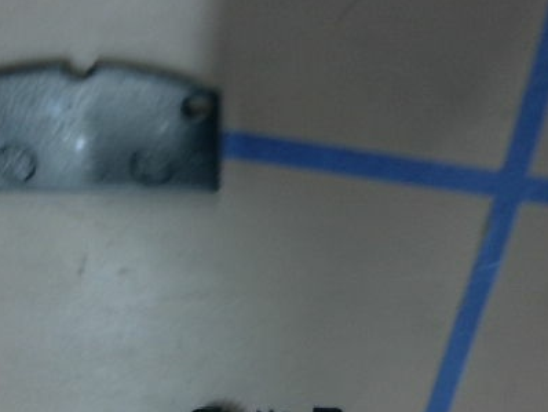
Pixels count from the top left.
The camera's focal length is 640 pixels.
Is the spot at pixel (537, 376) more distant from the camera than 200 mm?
yep

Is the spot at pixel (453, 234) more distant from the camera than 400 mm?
nope

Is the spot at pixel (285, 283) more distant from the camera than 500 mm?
nope

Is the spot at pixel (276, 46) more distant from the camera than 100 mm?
yep

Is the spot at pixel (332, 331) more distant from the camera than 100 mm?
yep

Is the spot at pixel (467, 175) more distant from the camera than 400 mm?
nope

